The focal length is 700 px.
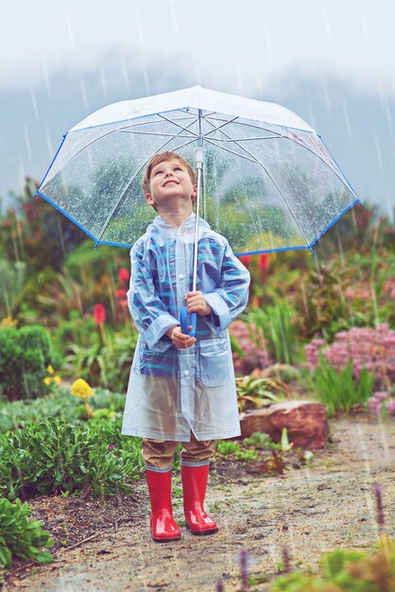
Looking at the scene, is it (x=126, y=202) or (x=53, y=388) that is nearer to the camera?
(x=126, y=202)

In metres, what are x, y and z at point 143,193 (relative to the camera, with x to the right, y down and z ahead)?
(-0.31, -0.58, 4.00)

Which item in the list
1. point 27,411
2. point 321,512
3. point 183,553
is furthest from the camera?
point 27,411

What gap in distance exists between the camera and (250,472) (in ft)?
17.0

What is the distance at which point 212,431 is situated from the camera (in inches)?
138

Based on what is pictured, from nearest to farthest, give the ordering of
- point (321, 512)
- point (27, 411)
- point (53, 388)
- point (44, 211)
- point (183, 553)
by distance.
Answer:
point (183, 553) < point (321, 512) < point (27, 411) < point (53, 388) < point (44, 211)

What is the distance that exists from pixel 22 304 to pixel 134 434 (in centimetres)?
1084

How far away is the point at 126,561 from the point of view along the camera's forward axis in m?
3.23

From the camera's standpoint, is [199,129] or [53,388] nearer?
[199,129]

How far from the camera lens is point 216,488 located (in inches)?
188

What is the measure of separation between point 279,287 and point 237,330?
7.67ft

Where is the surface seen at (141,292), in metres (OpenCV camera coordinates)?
(-0.28, -0.02, 3.46)

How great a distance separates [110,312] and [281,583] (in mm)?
10320

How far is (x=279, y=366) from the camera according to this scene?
8242mm

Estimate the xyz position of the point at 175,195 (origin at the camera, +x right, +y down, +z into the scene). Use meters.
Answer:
(-0.11, -0.51, 3.54)

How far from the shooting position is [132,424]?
3531mm

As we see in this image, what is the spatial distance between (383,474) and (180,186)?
2.69 metres

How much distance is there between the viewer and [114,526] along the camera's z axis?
3.80 meters

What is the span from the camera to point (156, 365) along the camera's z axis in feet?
11.4

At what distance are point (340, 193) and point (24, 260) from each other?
12.4m

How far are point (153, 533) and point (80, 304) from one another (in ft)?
29.9

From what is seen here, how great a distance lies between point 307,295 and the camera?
899 centimetres

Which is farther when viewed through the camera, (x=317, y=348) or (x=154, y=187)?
(x=317, y=348)
